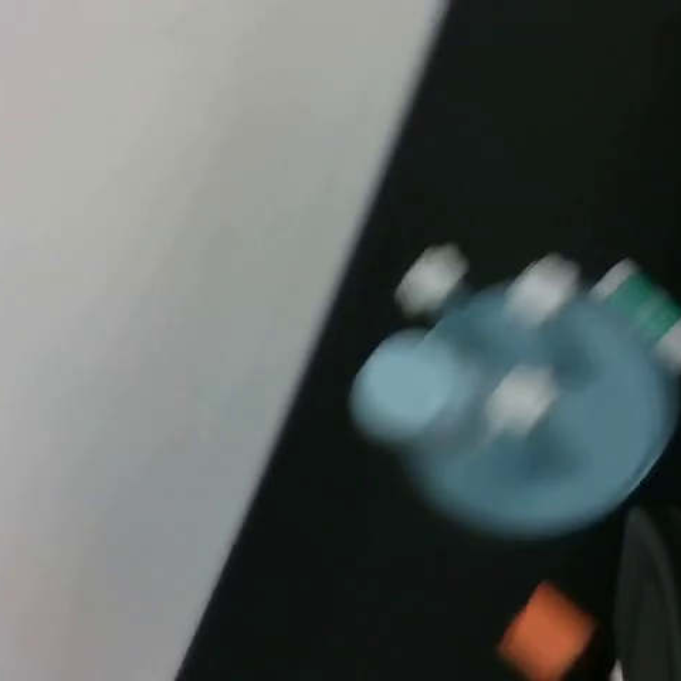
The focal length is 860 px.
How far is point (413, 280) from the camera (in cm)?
75.9
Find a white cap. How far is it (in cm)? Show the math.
Pixel: (433, 277)
Edges: (405, 309), (457, 250)
Apparent size = sqrt((457 - 405)^2 + (309 - 250)^2) = 79 px
True size ≈ 7.0 cm
Distance from the camera = focal length * true size / apparent size = 860 * 7.0 / 79 = 76.2 cm
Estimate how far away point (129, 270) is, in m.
0.551
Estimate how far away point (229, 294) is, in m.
0.645
